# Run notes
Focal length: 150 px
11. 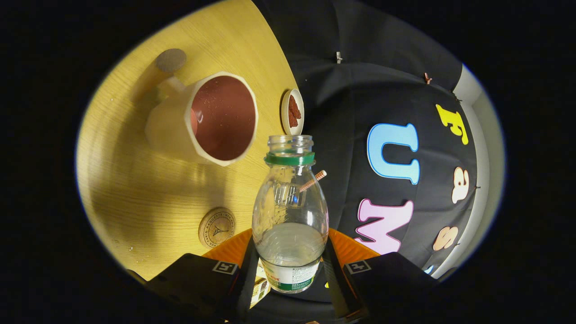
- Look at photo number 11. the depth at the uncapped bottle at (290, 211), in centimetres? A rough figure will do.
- 9 cm
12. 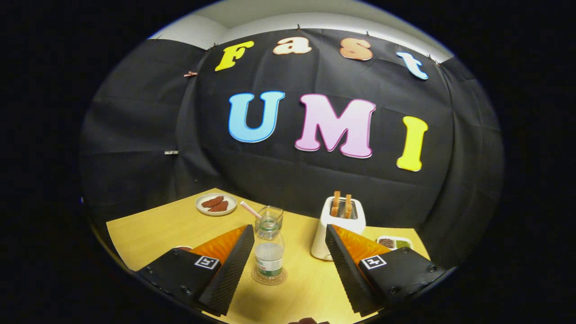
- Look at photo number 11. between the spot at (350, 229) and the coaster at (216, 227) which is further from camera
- the spot at (350, 229)
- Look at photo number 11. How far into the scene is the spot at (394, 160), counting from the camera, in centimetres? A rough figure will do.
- 56 cm
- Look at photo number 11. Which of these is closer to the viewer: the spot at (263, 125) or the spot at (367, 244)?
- the spot at (263, 125)
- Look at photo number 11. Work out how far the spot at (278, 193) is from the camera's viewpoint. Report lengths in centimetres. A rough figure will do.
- 10 cm
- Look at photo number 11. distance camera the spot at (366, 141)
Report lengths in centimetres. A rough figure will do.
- 62 cm
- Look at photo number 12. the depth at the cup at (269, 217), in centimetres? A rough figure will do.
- 46 cm
